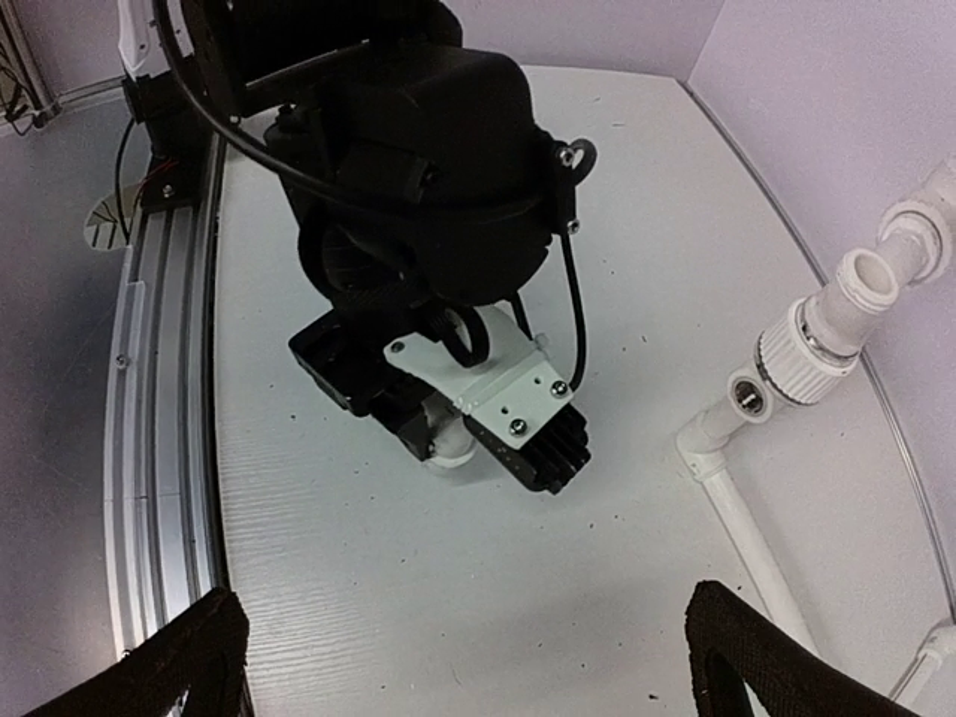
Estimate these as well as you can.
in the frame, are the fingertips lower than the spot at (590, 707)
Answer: no
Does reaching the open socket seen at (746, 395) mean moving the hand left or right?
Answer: right
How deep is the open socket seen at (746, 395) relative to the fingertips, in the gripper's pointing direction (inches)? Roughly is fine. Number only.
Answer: 7
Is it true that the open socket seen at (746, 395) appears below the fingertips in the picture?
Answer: no
